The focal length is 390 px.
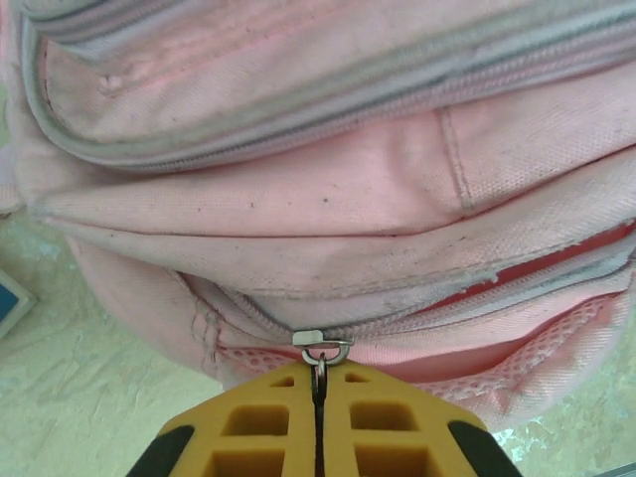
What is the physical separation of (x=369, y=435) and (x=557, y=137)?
74 millimetres

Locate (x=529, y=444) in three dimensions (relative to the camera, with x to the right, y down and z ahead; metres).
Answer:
(0.145, 0.139, 0.261)

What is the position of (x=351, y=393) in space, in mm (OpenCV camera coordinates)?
(7, 29, 74)

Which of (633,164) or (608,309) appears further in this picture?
(608,309)

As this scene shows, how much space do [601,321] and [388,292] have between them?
0.218 feet

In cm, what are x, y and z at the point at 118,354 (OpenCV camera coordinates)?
(-11.5, 6.8, 22.6)

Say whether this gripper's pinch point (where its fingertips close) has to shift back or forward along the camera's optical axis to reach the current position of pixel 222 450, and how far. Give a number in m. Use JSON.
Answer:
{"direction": "back", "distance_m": 0.035}

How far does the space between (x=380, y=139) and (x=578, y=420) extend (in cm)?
28.6

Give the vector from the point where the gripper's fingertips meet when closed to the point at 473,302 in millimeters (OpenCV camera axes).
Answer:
(41, -17, 11)

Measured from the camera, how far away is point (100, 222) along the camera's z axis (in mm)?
104

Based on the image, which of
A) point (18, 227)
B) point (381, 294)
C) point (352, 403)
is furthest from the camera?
point (18, 227)

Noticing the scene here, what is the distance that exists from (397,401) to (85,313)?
0.22m

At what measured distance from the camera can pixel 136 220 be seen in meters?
0.10

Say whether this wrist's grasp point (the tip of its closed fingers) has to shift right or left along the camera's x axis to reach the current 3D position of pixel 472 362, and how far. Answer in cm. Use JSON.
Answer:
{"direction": "right", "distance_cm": 4.4}

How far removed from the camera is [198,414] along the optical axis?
0.221ft

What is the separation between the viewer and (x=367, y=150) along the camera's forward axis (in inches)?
3.80

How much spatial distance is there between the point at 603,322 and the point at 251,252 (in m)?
0.10

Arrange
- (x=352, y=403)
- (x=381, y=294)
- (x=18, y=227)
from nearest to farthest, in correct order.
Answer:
(x=352, y=403) < (x=381, y=294) < (x=18, y=227)

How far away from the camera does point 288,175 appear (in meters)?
0.10

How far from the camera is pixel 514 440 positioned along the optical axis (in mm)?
259

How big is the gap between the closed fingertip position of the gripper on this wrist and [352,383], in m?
0.02

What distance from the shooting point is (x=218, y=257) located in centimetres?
9.9

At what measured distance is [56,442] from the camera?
0.21m

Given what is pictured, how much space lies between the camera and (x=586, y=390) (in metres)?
0.28

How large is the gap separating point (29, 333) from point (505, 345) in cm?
24.4

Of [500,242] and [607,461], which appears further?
[607,461]

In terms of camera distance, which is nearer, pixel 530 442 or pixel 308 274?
pixel 308 274
